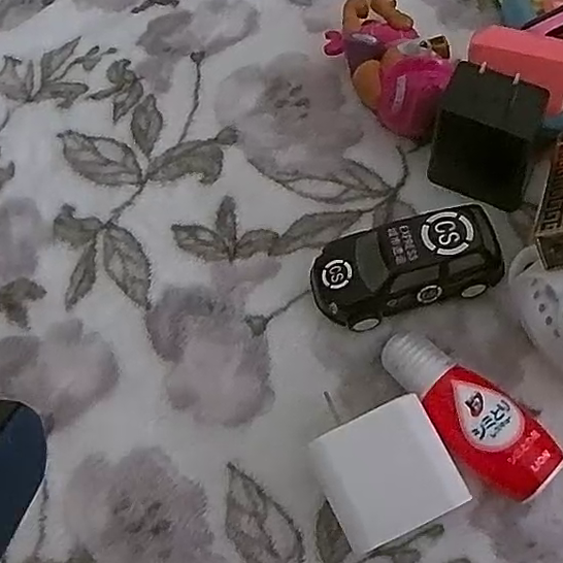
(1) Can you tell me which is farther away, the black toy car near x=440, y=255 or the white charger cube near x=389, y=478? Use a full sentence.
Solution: For the black toy car near x=440, y=255 versus the white charger cube near x=389, y=478, the deeper object is the black toy car.
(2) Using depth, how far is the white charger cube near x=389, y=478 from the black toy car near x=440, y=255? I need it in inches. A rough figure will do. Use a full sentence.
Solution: The actual distance between the white charger cube near x=389, y=478 and the black toy car near x=440, y=255 is close to 3 inches.
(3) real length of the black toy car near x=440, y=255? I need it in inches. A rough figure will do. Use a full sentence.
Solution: In the real world, the longest dimension of the black toy car near x=440, y=255 is about 3 inches.
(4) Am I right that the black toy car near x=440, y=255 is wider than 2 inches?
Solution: no
